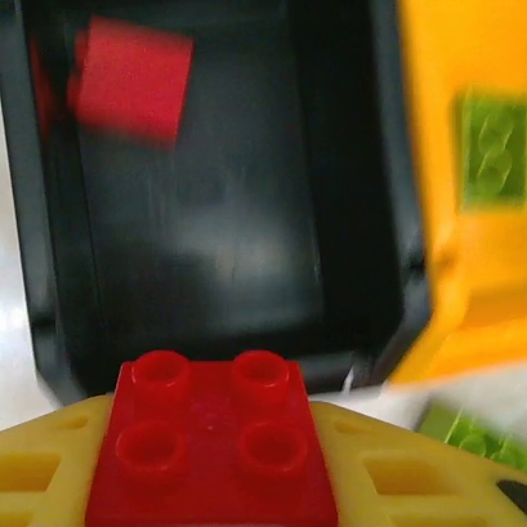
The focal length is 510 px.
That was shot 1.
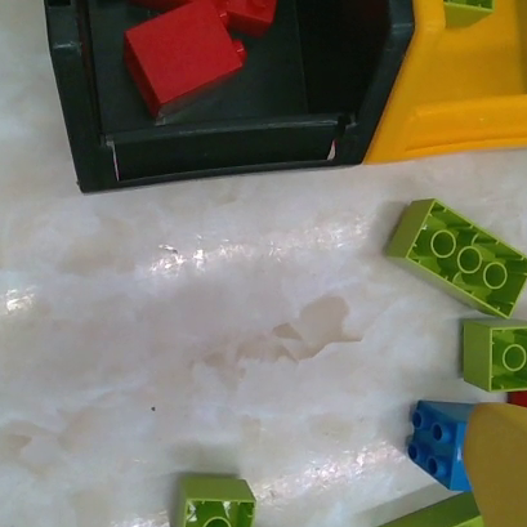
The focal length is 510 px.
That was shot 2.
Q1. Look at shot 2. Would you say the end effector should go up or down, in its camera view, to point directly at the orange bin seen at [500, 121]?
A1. The gripper should go up.

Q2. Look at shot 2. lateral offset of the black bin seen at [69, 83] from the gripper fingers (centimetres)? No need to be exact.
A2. Maybe 5 cm to the left.

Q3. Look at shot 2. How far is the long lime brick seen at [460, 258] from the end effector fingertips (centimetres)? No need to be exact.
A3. 20 cm.

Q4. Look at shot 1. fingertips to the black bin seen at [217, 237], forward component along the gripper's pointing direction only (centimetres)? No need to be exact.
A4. Looks like 13 cm.

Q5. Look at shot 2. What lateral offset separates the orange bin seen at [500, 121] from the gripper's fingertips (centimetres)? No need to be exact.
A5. 13 cm to the right to line up with the orange bin seen at [500, 121].

